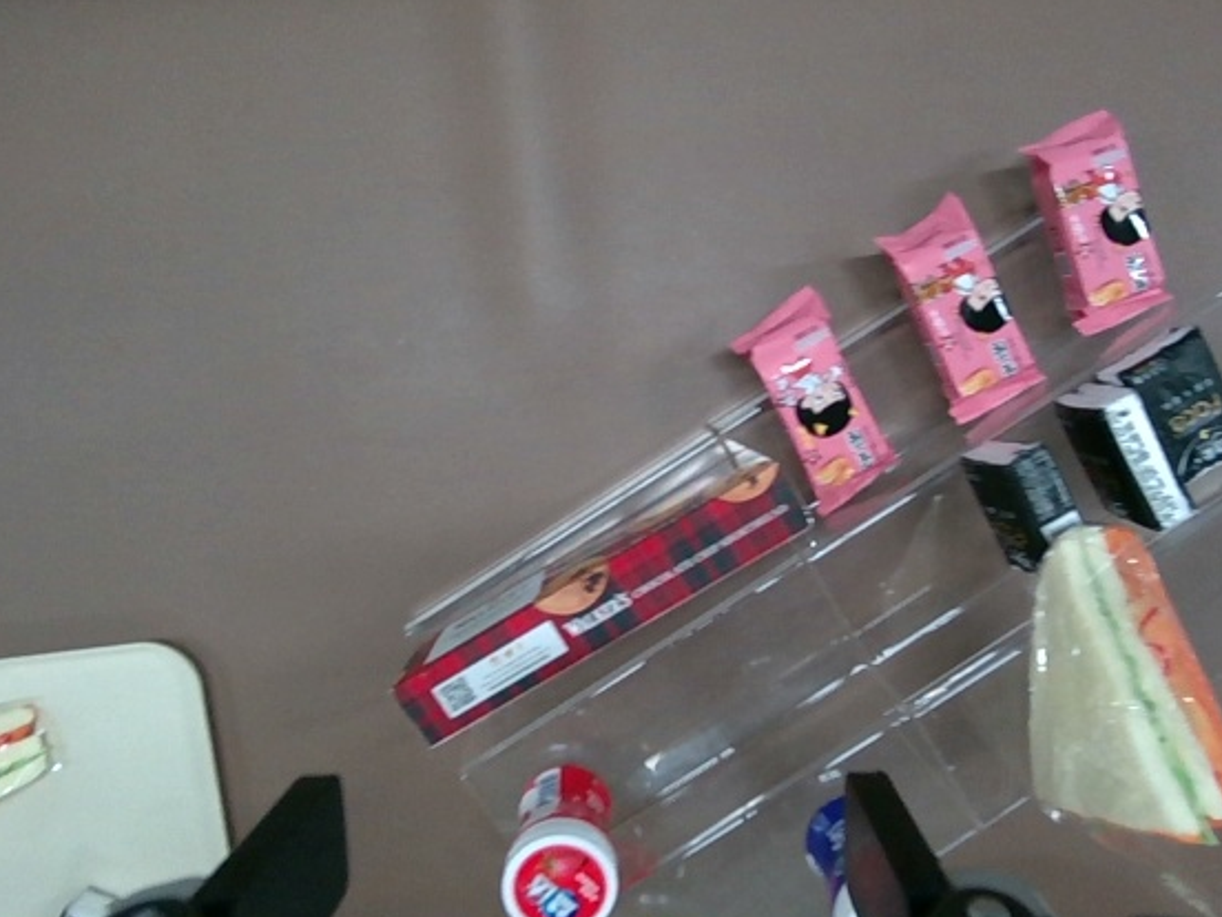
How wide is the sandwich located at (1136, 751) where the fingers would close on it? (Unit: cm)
8.7 centimetres
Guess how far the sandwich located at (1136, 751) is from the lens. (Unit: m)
0.348 metres
